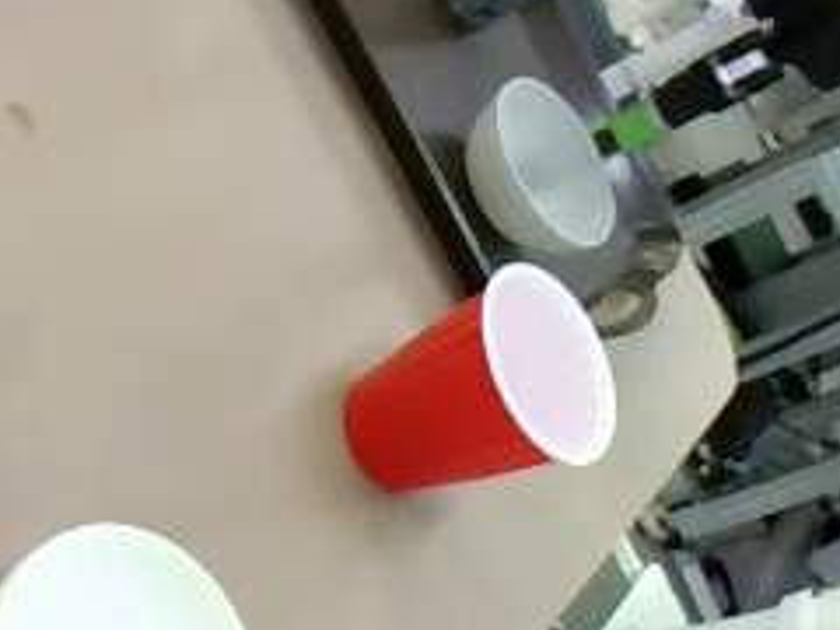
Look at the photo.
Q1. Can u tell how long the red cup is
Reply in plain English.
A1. A ruler laid along the red cup would read about 12.4 cm.

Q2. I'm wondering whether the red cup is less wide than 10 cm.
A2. yep

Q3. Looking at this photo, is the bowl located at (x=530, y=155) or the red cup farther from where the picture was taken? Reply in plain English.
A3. In this photo, of the bowl located at (x=530, y=155) and the red cup, the more distant one is the bowl.

